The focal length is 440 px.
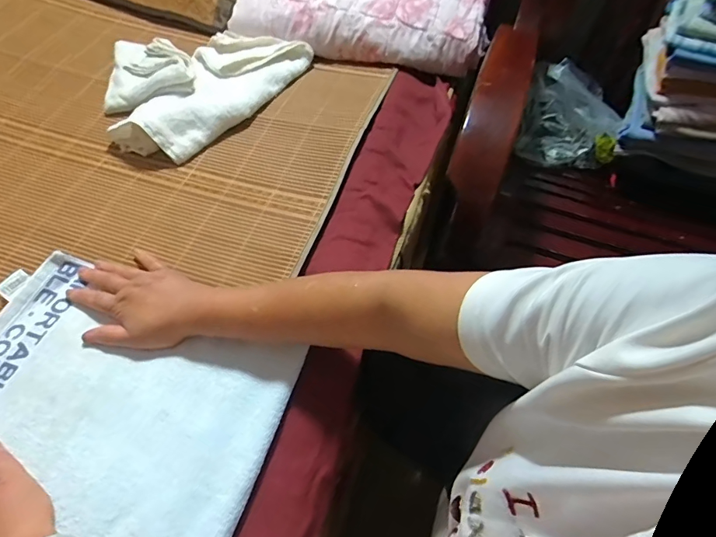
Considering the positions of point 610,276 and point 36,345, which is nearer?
point 610,276

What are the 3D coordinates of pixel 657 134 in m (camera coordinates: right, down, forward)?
(0.522, -0.234, 0.776)

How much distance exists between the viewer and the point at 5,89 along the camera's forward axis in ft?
2.489

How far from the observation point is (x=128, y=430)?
0.444 meters

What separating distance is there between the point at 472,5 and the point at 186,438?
31.02 inches

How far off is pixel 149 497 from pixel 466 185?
1.596ft

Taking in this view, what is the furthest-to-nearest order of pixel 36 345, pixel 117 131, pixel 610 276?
pixel 117 131, pixel 36 345, pixel 610 276

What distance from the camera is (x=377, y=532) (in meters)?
0.642

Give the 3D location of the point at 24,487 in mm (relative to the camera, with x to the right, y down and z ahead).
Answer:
(-297, 195, 395)

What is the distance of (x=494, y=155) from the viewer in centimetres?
57.2

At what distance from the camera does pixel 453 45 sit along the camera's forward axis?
750mm

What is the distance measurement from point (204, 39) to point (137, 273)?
0.530 m

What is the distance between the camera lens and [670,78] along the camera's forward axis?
733mm

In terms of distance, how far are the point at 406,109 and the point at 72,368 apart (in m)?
0.587

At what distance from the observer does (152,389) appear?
466 millimetres

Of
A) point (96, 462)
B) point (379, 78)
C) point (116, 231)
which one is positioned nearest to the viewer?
point (96, 462)

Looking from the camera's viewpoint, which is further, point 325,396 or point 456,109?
point 456,109

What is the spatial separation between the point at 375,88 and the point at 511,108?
0.777 feet

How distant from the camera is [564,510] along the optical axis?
26.8 centimetres

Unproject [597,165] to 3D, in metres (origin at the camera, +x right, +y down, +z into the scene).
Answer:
(0.477, -0.204, 0.885)

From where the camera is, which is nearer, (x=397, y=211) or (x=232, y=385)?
(x=232, y=385)

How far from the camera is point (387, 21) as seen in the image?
755 millimetres

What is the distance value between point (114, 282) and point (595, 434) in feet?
1.676
